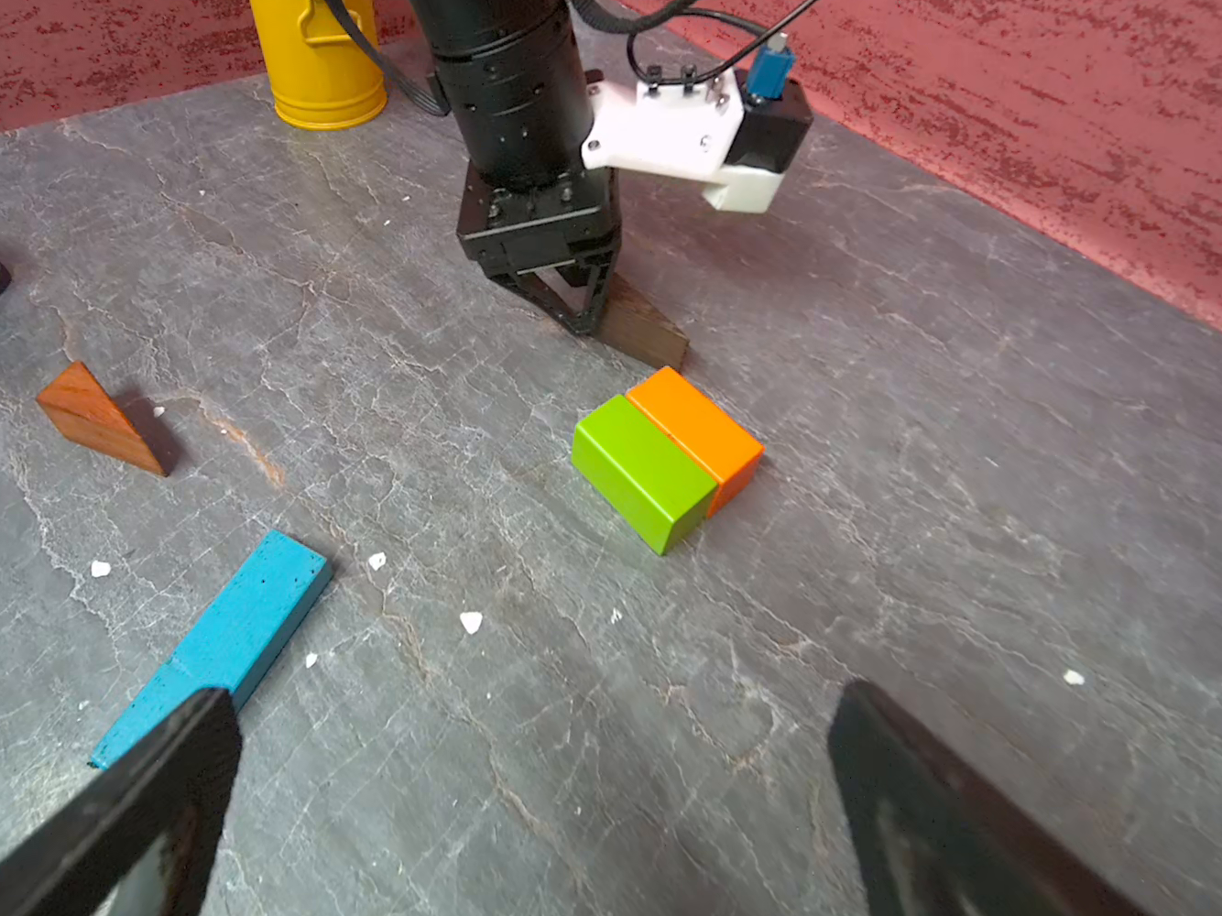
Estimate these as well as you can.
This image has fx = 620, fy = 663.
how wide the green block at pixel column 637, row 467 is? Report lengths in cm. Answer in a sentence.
The estimated width of the green block at pixel column 637, row 467 is 3.8 cm.

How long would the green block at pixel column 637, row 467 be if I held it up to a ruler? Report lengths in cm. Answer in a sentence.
The overall length of the green block at pixel column 637, row 467 works out to 6.4 cm.

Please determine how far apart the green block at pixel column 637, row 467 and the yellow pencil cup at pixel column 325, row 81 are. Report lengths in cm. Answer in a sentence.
The segment joining the green block at pixel column 637, row 467 and the yellow pencil cup at pixel column 325, row 81 has a length of 38.0 cm.

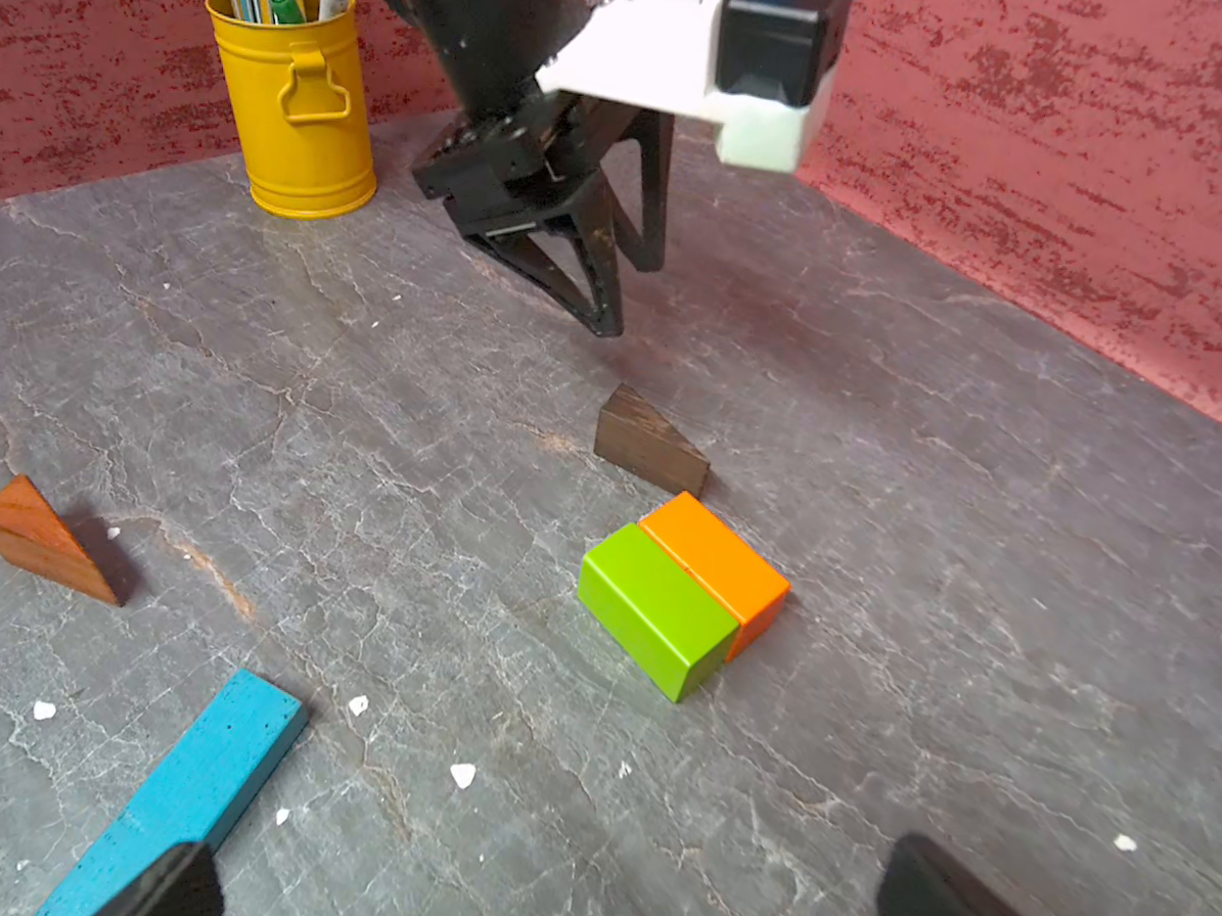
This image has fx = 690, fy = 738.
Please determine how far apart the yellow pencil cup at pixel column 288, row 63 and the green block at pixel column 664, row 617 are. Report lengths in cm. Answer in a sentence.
The segment joining the yellow pencil cup at pixel column 288, row 63 and the green block at pixel column 664, row 617 has a length of 39.1 cm.

